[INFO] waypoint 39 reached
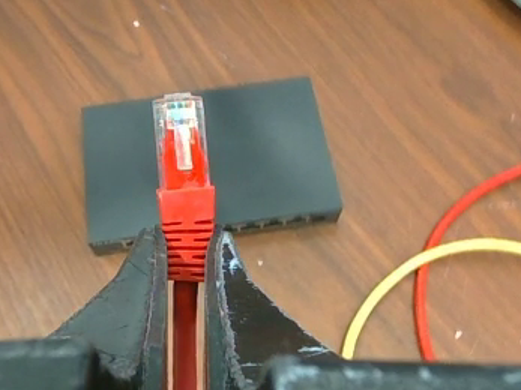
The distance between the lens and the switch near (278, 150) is 15 inches.
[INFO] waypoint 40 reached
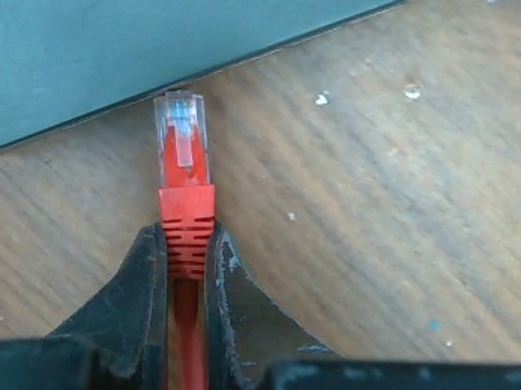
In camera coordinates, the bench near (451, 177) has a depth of 6 inches.
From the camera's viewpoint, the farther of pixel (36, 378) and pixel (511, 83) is pixel (511, 83).
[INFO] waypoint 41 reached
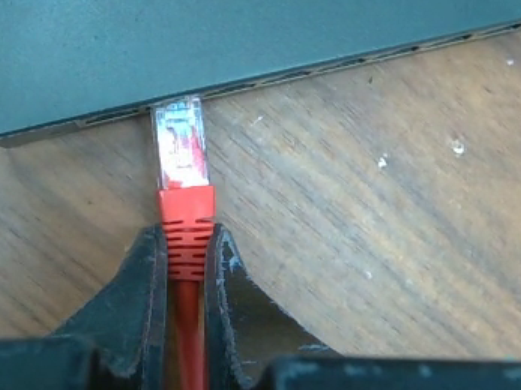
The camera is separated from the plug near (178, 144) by 5 inches.
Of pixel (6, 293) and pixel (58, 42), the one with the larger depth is pixel (6, 293).
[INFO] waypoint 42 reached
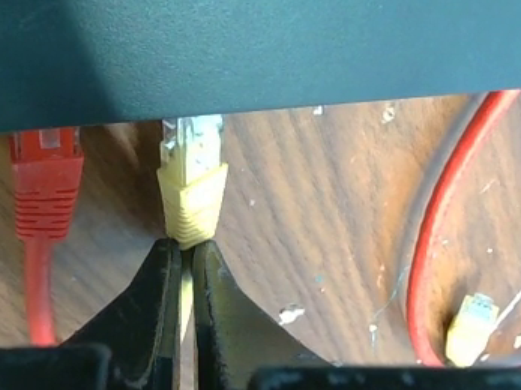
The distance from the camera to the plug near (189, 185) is 5 inches.
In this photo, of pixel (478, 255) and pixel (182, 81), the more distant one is pixel (478, 255).
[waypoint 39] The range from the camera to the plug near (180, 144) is 5 inches.
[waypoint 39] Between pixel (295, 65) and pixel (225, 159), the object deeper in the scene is pixel (295, 65).
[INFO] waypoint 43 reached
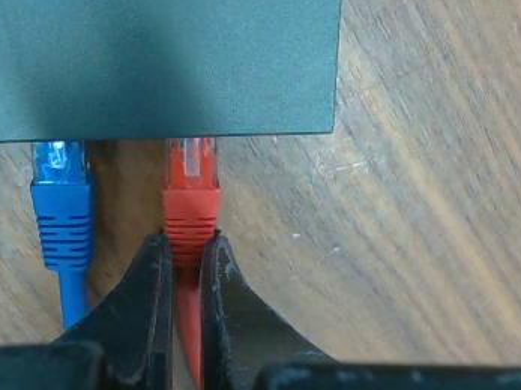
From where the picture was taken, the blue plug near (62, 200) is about 5 inches away.
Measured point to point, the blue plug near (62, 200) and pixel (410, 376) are 4 inches apart.
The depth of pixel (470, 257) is 7 inches.
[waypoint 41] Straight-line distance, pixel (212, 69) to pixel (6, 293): 3 inches.
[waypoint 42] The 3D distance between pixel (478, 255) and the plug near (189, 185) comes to 5 inches.
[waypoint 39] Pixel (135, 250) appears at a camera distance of 5 inches.
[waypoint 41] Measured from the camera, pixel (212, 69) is 5 inches away.
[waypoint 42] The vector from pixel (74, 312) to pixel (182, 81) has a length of 3 inches.
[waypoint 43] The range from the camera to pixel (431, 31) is 6 inches.
